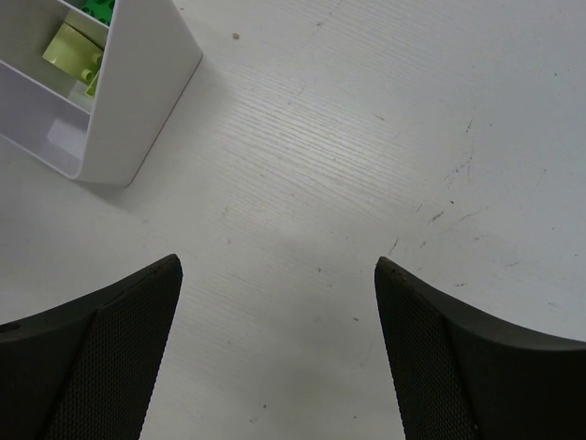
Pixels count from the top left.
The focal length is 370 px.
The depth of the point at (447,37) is 31.0 centimeters.
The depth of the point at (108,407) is 9.1 centimeters.
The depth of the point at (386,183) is 31.2 centimeters.
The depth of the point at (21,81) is 27.7 centimeters.
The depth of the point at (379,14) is 31.5 centimeters.
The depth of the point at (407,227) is 31.0 centimeters.
